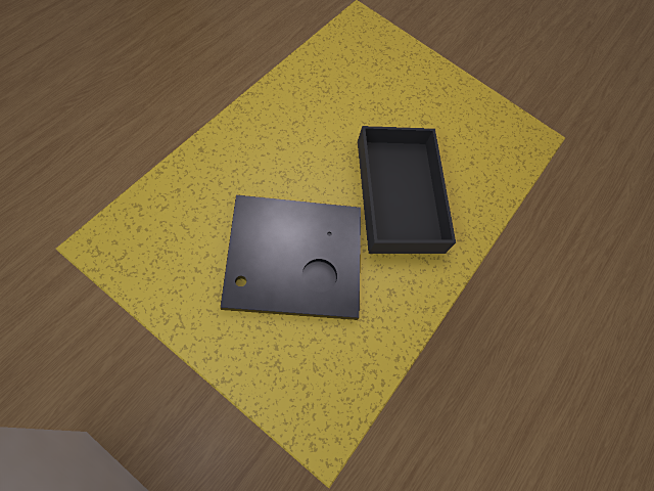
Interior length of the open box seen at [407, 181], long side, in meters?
0.20
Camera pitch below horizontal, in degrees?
66
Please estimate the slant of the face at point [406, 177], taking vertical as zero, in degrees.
90
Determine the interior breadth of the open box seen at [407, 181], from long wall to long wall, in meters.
0.12
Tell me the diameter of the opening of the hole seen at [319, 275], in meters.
0.05
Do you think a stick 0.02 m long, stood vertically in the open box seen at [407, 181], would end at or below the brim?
yep
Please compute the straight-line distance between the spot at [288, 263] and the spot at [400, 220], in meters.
0.20
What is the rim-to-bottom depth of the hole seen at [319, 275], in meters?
0.01
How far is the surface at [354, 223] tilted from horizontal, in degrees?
0
